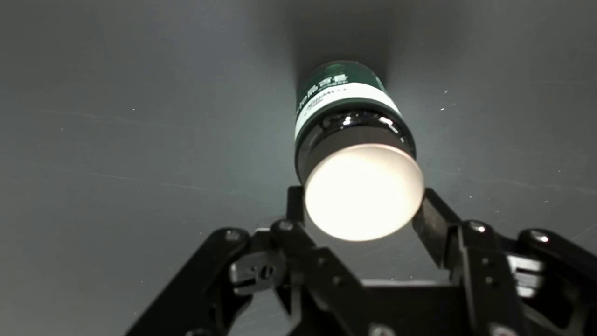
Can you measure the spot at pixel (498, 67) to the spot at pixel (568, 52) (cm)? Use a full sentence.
The spot at pixel (498, 67) and the spot at pixel (568, 52) sit about 4.3 cm from each other.
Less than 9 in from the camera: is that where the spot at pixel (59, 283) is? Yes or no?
No.
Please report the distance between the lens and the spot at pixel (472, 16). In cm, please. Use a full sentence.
The distance between the lens and the spot at pixel (472, 16) is 22.2 cm.
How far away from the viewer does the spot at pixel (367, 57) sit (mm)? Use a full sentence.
In camera coordinates, the spot at pixel (367, 57) has a depth of 241 mm.
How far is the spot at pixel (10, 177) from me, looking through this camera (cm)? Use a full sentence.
Looking through the camera, the spot at pixel (10, 177) is about 32.5 cm away.
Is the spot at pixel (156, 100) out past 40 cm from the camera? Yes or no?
No.
